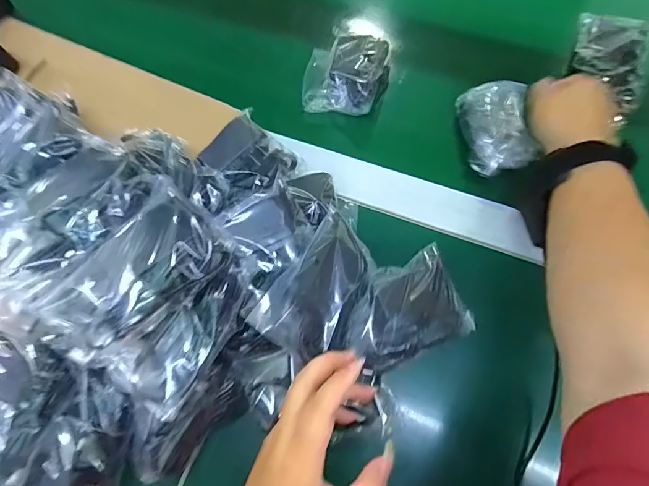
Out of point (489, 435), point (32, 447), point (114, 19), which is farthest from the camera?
point (114, 19)

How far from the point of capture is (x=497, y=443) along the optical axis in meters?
0.37

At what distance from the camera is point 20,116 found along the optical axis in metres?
0.34

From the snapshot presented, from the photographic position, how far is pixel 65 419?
31.9cm

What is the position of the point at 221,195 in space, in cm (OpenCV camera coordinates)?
(-10.0, -4.6, 37.1)

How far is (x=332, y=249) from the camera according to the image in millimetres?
321

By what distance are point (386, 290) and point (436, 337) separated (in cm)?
5.6

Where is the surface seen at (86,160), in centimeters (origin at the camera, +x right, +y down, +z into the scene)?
(-18.6, -6.5, 29.9)

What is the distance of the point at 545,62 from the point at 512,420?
47.6cm

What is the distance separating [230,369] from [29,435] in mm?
158

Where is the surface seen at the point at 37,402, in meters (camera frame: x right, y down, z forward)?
(-0.230, 0.127, 0.306)

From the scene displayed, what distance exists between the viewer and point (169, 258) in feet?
0.89

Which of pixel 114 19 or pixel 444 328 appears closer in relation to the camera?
pixel 444 328

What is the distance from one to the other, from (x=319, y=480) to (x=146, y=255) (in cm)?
18.2

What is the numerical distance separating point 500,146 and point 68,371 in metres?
0.46

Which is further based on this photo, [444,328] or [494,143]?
[494,143]

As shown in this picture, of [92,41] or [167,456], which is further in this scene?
[92,41]

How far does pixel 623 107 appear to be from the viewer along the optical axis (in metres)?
0.45

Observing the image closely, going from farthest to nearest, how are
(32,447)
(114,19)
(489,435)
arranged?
1. (114,19)
2. (489,435)
3. (32,447)

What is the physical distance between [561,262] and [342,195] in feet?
0.67

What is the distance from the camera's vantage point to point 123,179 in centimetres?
29.2

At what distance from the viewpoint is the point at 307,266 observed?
308mm

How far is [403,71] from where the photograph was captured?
1.912 ft
